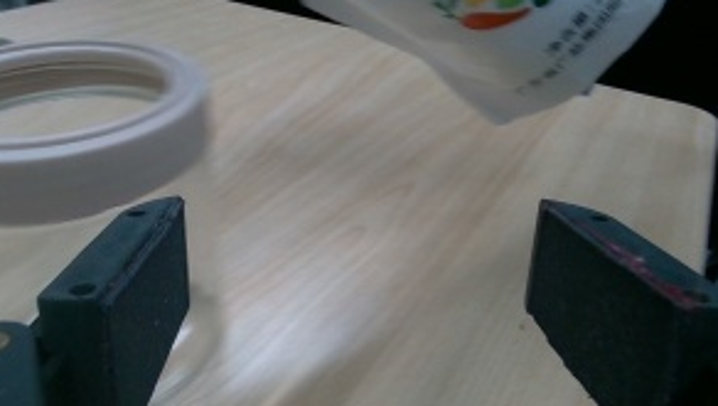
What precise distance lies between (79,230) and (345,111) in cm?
25.3

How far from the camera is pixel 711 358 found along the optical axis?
69 millimetres

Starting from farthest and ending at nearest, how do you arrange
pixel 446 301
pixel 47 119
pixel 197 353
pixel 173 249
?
pixel 446 301 → pixel 197 353 → pixel 47 119 → pixel 173 249

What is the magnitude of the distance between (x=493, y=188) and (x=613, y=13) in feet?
0.39

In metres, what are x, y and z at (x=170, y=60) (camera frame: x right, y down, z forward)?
(-0.056, -0.042, 0.153)

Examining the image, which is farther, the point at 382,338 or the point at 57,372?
the point at 382,338

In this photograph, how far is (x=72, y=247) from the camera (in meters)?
0.12

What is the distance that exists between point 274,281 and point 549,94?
0.419 feet

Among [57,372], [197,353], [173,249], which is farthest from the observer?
[197,353]

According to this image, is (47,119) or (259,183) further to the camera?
(259,183)

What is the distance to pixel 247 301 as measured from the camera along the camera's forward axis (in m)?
0.20

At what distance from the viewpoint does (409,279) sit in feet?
0.73

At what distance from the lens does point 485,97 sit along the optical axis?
0.21m

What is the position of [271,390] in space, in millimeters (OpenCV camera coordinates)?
(-29, 61, 171)

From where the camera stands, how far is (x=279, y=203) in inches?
10.27

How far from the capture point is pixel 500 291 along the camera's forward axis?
0.22m

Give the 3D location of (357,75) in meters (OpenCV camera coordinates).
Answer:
(-0.002, -0.099, 0.414)

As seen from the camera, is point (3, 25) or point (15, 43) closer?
point (15, 43)

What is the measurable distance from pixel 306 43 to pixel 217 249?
0.961ft

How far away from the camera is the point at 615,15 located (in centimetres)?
18.8

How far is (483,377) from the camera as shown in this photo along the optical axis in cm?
18.5

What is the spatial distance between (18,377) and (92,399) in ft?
0.04
